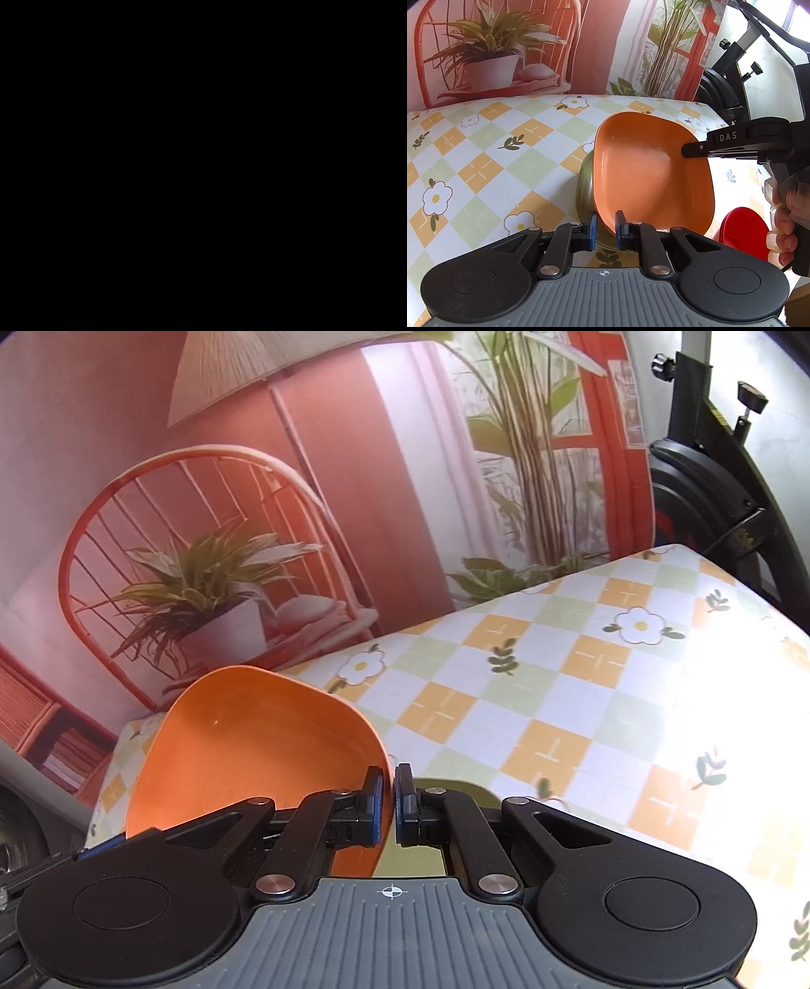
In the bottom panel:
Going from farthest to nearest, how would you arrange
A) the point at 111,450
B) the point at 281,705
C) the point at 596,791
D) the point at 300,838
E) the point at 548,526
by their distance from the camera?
the point at 548,526, the point at 111,450, the point at 596,791, the point at 281,705, the point at 300,838

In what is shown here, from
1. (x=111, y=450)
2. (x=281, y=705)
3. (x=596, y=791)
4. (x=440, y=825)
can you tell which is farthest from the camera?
(x=111, y=450)

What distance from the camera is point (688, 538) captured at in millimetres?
504

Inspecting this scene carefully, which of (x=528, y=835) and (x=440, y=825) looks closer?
(x=528, y=835)

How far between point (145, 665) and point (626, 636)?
25.89 inches

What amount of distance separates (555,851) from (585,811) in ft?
0.73

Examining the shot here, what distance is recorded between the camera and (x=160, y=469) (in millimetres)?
326

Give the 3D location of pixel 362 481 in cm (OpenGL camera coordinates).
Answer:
(-3.1, 25.2, -42.1)

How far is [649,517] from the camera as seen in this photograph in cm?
48.4

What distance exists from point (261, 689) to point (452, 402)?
42.2 centimetres

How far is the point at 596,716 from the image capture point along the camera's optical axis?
28.6cm

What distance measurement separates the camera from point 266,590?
1.649 feet

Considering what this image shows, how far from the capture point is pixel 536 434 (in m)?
0.40

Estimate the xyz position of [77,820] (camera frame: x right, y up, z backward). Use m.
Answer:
(-0.891, -0.392, -0.762)

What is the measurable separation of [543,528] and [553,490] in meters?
0.06

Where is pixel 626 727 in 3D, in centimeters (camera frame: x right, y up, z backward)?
(19.9, -3.5, -26.7)

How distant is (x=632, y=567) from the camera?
0.38m

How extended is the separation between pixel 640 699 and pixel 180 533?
0.53 metres

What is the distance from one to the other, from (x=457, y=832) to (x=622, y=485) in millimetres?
617

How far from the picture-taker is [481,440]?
40.8cm

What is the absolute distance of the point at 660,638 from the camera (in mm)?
304

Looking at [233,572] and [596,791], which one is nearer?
[596,791]

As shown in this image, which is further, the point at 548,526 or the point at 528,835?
the point at 548,526
